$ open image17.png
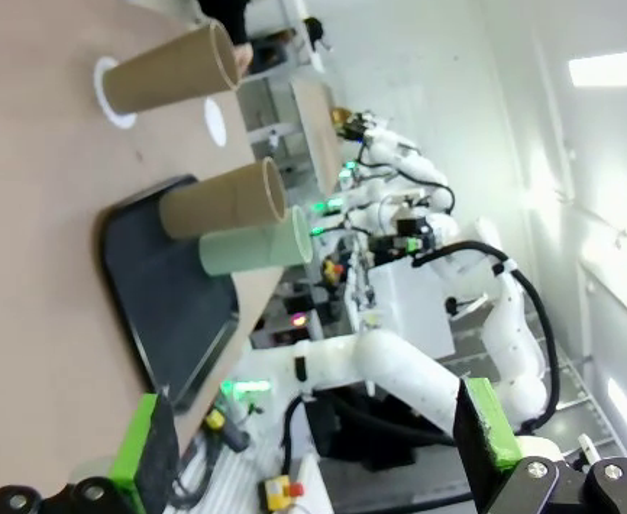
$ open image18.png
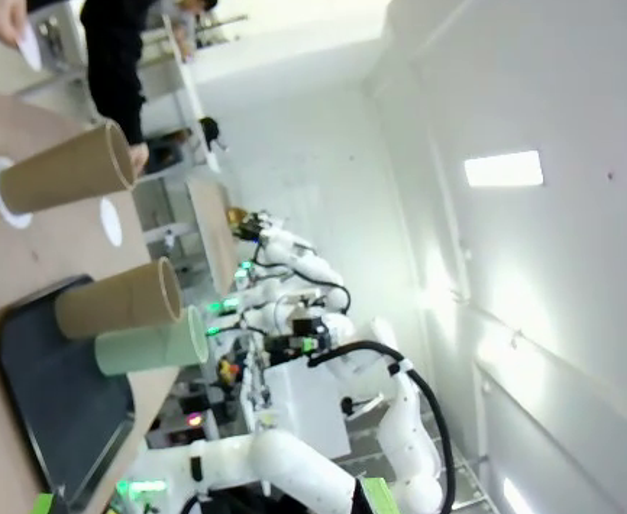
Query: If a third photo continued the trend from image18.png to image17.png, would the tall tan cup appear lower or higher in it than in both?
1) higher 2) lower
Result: 1) higher
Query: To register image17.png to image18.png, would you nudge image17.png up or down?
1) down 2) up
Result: 1) down
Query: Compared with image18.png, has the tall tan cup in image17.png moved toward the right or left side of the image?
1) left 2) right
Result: 2) right
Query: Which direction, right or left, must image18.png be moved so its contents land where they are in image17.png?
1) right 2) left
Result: 1) right
